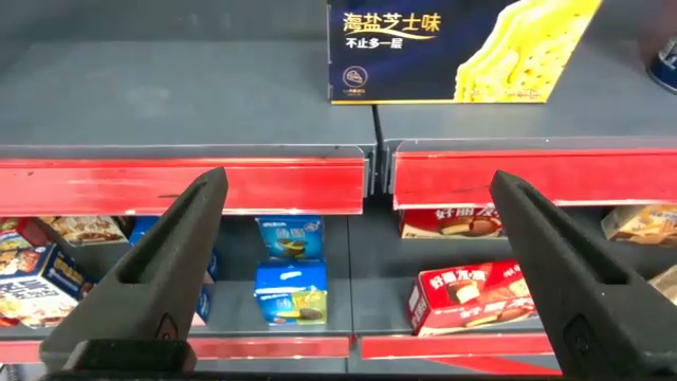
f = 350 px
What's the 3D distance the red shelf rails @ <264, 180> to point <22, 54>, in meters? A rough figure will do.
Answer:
0.26 m
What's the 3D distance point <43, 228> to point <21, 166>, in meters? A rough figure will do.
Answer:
0.38 m
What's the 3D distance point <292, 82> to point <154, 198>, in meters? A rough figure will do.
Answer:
0.14 m
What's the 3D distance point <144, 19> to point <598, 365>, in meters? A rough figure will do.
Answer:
0.41 m
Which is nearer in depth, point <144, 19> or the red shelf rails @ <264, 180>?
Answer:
the red shelf rails @ <264, 180>
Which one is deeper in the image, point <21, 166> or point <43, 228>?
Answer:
point <43, 228>
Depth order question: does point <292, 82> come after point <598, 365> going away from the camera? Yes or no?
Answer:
yes
